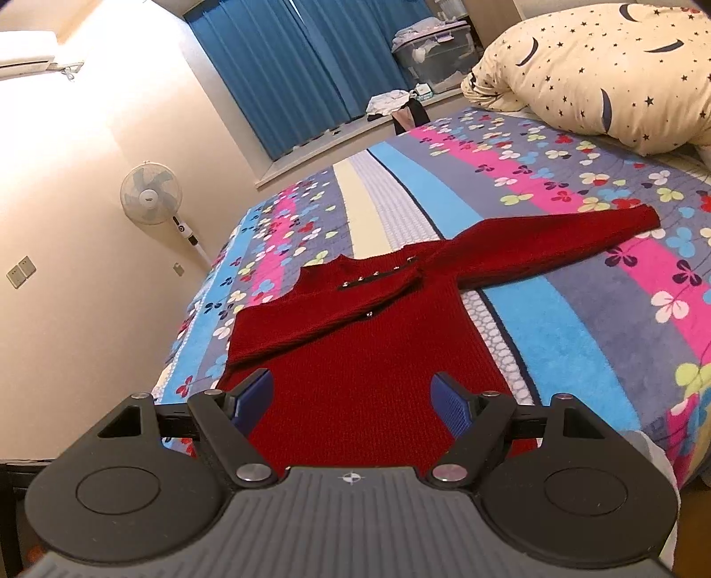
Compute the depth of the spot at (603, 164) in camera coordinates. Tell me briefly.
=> Estimated at 608mm.
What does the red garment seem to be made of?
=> Ribbed knit fabric
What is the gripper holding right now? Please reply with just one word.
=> Nothing
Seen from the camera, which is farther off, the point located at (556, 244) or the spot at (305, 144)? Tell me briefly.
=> It would be the spot at (305, 144).
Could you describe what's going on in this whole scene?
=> A dark gripper reaches in from the bottom of a bedroom view, facing a bed with a colourful covering of stripes and flowers. A red knitted garment is spread out on the bed, and a bundled cream cover with moons and stars sits at the upper right. Blue curtains hang at the back, and a fan is mounted on the pale wall to the left.
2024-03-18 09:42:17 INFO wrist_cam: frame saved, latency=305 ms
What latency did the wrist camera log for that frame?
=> The logged latency was 305 ms.
